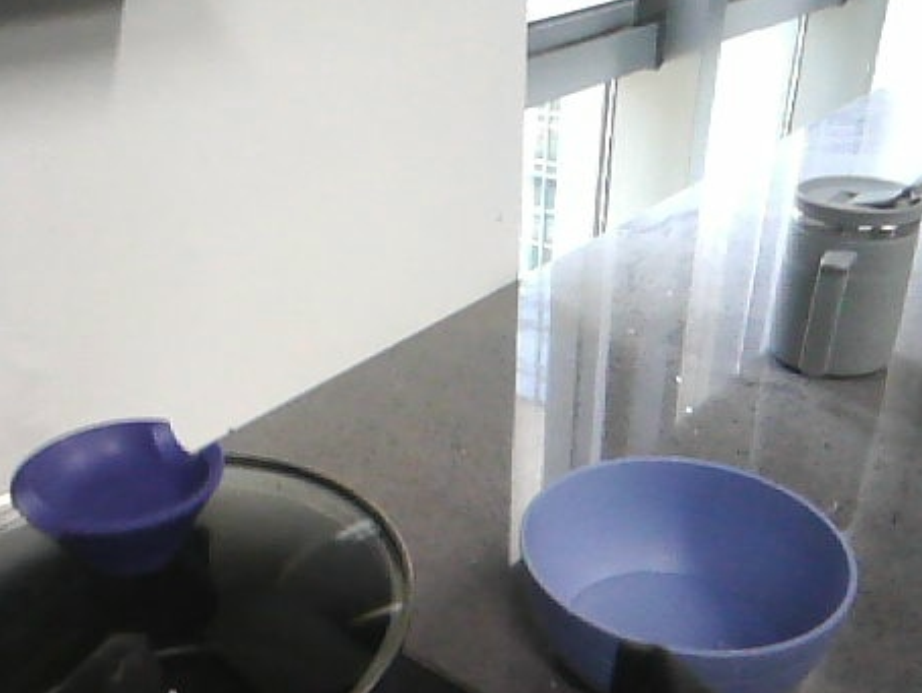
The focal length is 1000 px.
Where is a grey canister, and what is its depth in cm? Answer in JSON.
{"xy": [853, 232], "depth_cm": 68.0}
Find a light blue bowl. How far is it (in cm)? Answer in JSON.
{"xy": [695, 557], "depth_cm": 52.7}
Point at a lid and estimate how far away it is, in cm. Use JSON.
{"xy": [271, 618], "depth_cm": 29.4}
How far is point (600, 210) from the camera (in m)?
1.77
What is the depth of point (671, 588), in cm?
52.1
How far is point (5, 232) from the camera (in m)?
0.52
